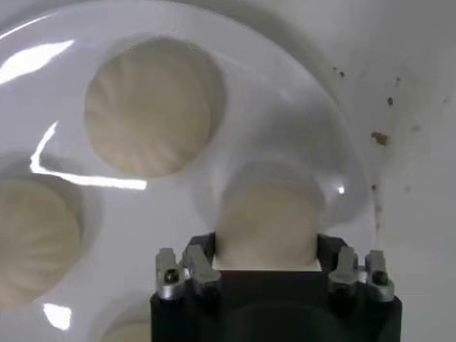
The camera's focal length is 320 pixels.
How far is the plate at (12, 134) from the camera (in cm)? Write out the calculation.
Actual size ≈ 17.4 cm
Opposite edges: (73, 6), (154, 257)
Apparent size = √((154 - 73)² + (257 - 6)²) = 264 px
Depth = focal length × actual size / apparent size = 320 × 17.4 / 264 = 21.1 cm
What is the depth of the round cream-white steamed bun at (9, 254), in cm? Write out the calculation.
Actual size ≈ 8.3 cm
Opposite edges: (9, 180), (9, 307)
Apparent size = 307 - 180 = 127 px
Depth = focal length × actual size / apparent size = 320 × 8.3 / 127 = 20.9 cm
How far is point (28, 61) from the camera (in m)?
0.193
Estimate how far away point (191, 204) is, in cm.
23.0
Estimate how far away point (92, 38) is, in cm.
19.7
